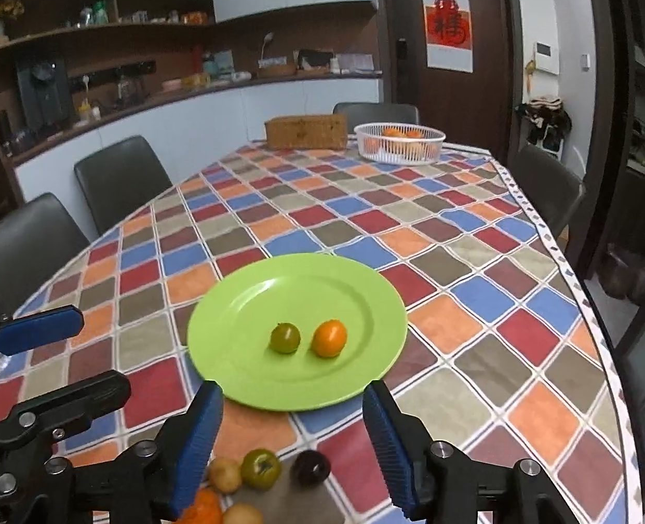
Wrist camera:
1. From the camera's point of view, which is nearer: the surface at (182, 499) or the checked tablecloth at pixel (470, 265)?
the surface at (182, 499)
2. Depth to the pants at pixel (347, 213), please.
I'd need a view that shows the pants, and this one doesn't.
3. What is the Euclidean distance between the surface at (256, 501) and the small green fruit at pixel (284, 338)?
around 14.5 centimeters
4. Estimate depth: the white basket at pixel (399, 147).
around 80.3 centimeters
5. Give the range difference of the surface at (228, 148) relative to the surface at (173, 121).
around 47.4 centimeters
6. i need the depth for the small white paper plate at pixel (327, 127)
There isn't a small white paper plate in this view.
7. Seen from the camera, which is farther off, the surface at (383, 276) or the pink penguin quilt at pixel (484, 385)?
I can't tell, because I don't see any pink penguin quilt.
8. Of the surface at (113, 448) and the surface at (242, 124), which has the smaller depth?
the surface at (113, 448)
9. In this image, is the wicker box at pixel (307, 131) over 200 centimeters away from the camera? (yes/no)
no
